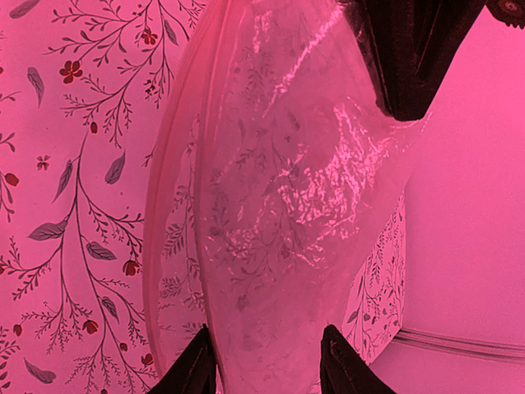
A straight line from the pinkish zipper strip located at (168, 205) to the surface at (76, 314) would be 0.112m long.
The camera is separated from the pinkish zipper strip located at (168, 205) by 0.210m.
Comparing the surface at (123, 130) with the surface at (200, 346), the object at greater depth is the surface at (123, 130).
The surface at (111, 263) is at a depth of 0.178m.
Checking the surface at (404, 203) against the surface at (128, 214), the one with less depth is the surface at (128, 214).
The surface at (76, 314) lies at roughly 0.156m from the camera.
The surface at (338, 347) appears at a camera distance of 0.075m.
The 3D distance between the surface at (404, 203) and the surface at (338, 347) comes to 0.553m.
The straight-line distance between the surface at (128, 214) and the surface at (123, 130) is 0.062m.
